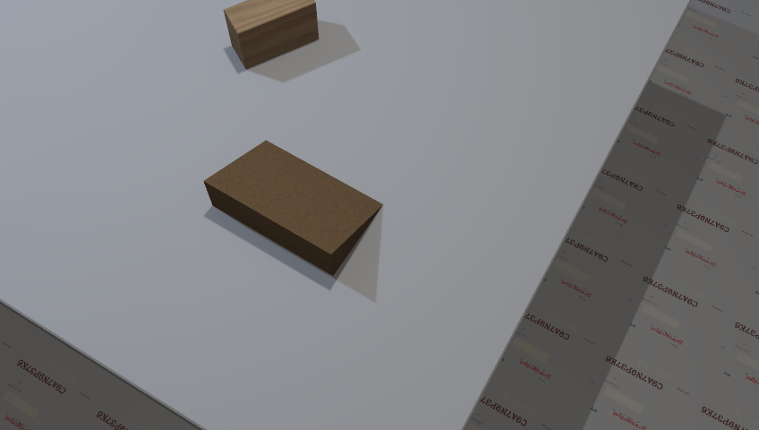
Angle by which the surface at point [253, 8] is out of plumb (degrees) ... 90
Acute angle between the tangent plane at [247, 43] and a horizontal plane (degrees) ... 90
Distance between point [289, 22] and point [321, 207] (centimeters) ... 23.5
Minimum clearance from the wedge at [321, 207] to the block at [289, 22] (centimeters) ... 10.4
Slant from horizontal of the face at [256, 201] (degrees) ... 28
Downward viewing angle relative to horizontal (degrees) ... 62
